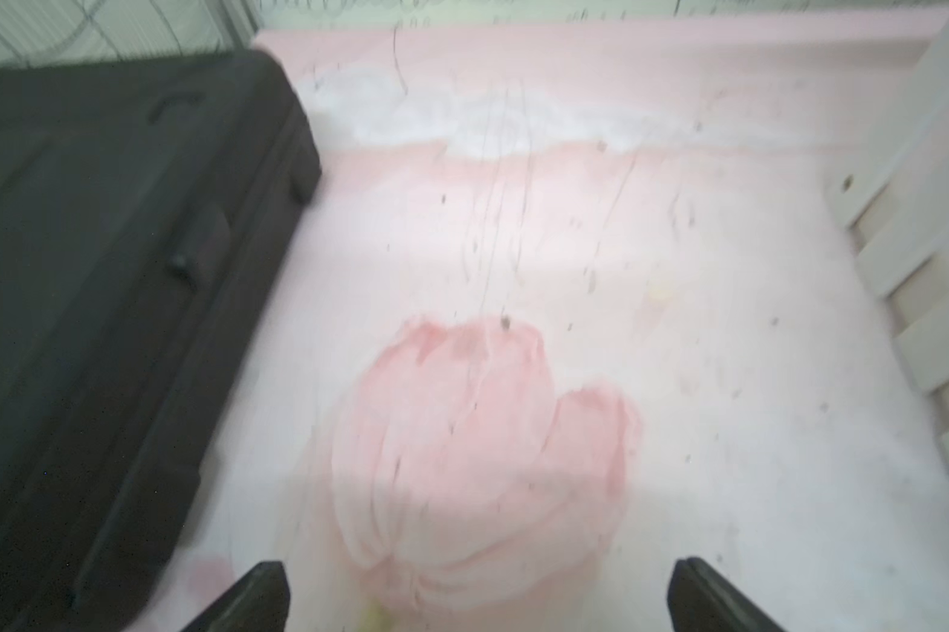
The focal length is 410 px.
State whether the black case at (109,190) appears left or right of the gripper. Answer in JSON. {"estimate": "left"}
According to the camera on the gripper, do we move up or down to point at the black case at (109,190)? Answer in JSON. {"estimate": "up"}
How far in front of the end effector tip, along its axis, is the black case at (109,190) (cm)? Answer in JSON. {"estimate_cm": 8.8}
